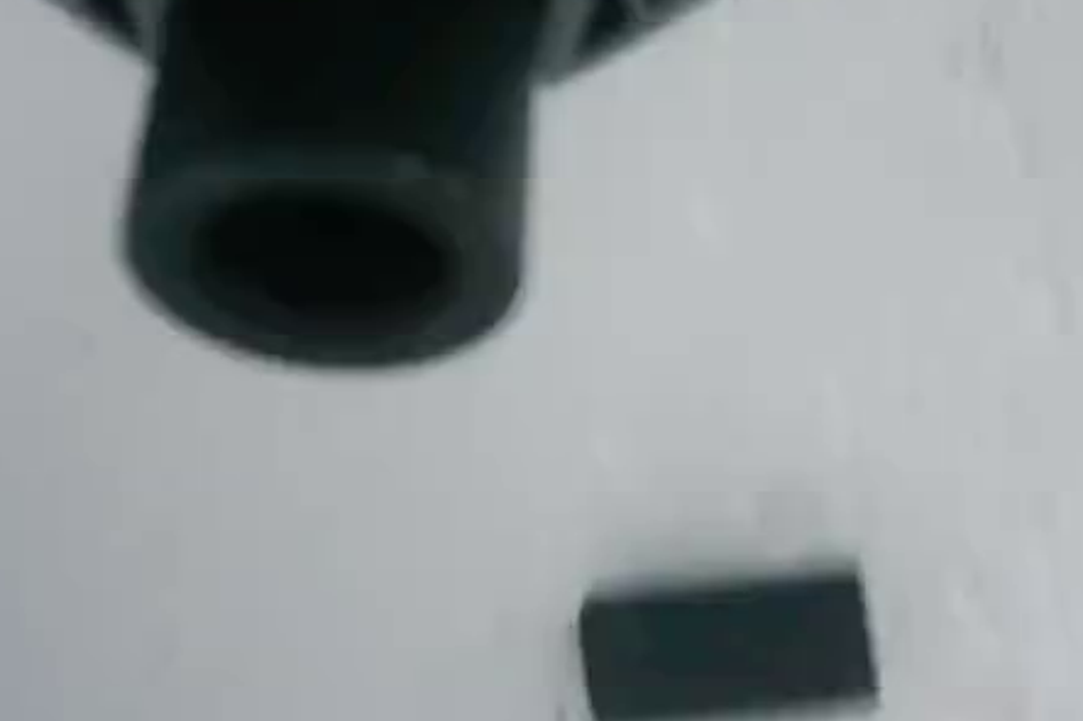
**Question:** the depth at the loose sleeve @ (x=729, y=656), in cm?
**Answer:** About 25.8 centimetres.

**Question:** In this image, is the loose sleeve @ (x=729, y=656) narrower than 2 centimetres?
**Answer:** No.

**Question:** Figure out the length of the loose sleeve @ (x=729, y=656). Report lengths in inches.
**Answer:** About 2.7 inches.

